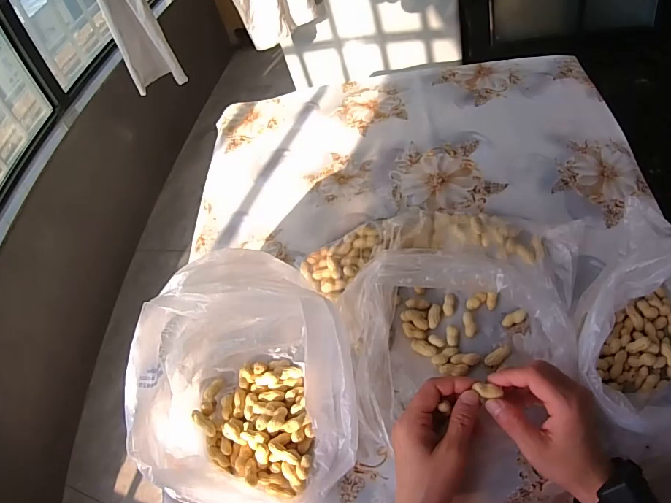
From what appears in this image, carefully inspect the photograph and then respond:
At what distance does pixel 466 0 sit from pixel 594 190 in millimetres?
878

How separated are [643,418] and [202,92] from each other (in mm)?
1862

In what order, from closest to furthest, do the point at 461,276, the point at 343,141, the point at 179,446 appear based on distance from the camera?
the point at 461,276
the point at 179,446
the point at 343,141

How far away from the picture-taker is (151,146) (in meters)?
1.471

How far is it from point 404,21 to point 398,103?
0.609 m

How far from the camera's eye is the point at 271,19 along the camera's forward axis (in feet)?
3.303

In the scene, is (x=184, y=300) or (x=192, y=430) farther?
(x=192, y=430)

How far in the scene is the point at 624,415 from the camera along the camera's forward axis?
290mm

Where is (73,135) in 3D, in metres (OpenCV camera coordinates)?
(-0.785, -0.323, 1.127)

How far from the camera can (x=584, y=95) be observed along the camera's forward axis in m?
0.565

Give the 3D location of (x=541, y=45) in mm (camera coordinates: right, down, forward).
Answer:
(638, -644, 1189)

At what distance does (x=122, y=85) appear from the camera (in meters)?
1.291

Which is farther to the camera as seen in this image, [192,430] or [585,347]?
[192,430]

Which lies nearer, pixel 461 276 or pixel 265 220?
pixel 461 276

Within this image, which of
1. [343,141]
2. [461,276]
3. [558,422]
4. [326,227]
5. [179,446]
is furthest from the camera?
[343,141]

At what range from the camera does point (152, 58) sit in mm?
986

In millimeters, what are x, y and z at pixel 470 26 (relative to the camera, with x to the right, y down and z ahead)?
(382, -654, 1137)

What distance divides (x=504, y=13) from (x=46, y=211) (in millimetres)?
1399

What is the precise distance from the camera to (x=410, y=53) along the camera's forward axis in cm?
116.7

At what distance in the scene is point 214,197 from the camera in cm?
63.0

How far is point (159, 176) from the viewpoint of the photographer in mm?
1511

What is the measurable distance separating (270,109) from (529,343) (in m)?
0.539

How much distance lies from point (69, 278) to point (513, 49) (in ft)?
4.819
